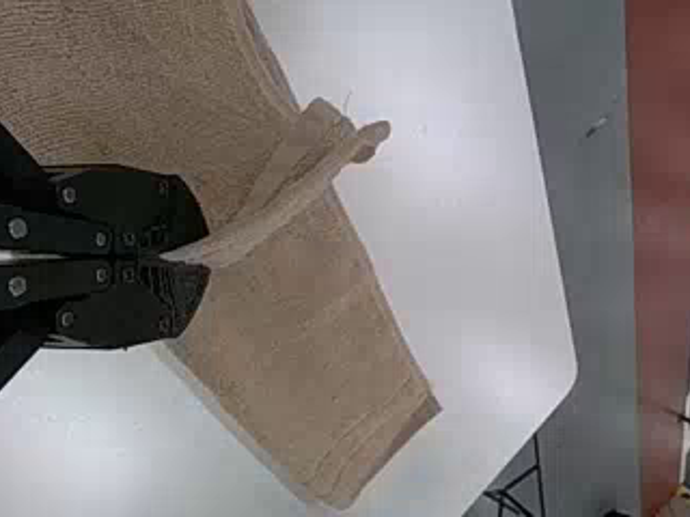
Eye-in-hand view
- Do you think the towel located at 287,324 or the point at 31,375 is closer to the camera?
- I'd say the point at 31,375.
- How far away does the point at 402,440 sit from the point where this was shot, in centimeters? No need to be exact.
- I'd say 51 cm.
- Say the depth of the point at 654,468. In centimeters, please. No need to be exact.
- Roughly 406 cm.
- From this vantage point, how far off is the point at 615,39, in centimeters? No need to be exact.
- It's about 182 cm away.
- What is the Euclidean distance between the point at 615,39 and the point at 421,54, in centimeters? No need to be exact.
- Roughly 192 cm.
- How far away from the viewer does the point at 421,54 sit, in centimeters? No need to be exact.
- 37 cm, roughly.
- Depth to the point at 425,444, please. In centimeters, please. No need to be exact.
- About 56 cm from the camera.
